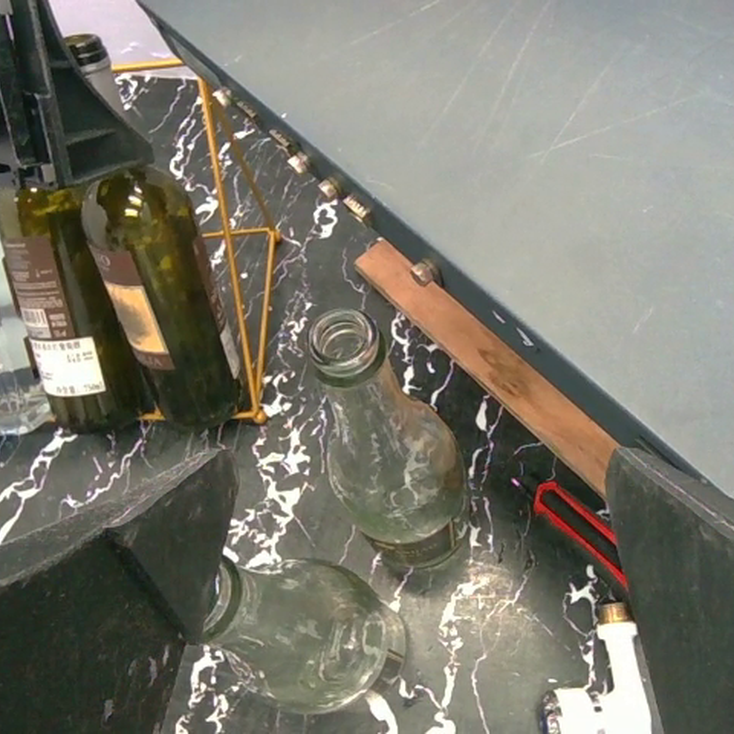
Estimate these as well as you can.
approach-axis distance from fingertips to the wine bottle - 26.7 centimeters.
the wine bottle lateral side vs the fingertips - Left.
